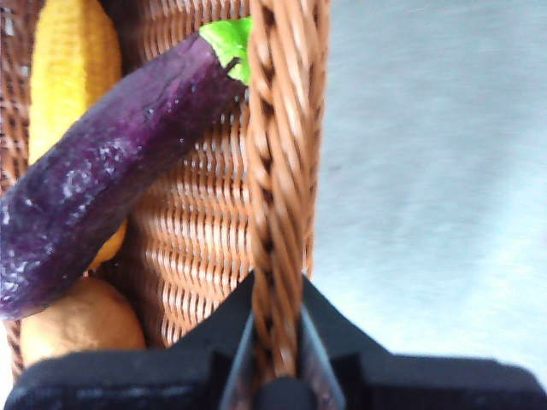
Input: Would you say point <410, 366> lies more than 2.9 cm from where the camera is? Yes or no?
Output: Yes.
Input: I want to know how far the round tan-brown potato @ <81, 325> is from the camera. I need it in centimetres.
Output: Around 18.4 cm.
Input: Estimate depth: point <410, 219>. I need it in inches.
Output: Roughly 11.4 in from the viewpoint.
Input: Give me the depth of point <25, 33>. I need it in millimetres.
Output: About 210 mm.
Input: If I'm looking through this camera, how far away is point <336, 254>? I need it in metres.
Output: Approximately 0.309 m.
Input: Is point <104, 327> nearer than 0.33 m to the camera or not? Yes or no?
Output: Yes.
